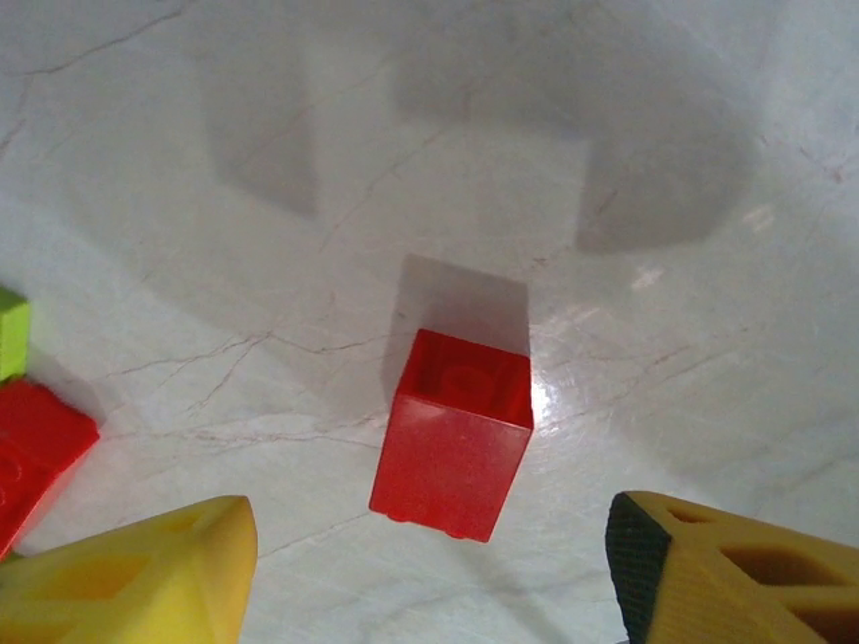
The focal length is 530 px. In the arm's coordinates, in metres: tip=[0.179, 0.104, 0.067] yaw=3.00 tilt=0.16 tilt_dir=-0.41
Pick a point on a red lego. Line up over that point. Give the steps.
Red lego: pixel (461, 425)
Going straight down, the gripper lands at: (450, 429)
Error right in the image ≈ 0.002 m
Error up in the image ≈ 0.001 m
Image right, in the arm's axes = (cos(yaw), sin(yaw)) = (cos(3.00), sin(3.00)) = (-0.990, 0.141)
Image up, in the arm's axes = (-sin(yaw), cos(yaw)) = (-0.141, -0.990)
Move = error right · image right + error up · image up = 0.002 · (-0.990, 0.141) + 0.001 · (-0.141, -0.990) = (-0.002, -0.001) m
Goal = tip + move = (0.179, 0.104) + (-0.002, -0.001) = (0.177, 0.103) m
Distance to move = √((-0.002)² + (-0.001)²) = 0.002 m
Lined up before the move (within 0.02 m)? 0.002 < 0.02, so yes
